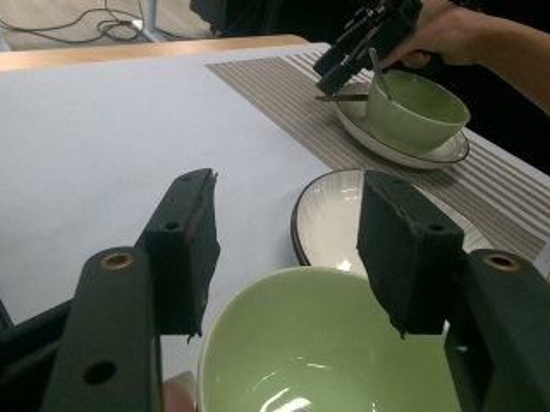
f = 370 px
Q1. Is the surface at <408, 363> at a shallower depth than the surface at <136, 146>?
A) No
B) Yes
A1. B

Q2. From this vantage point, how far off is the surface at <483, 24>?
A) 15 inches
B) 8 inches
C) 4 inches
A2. A

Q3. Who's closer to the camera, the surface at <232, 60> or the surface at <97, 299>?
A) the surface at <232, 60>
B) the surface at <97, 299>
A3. B

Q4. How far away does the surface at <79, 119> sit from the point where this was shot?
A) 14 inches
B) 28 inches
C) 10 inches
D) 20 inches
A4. A

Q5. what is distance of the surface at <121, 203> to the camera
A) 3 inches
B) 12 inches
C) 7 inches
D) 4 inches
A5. B

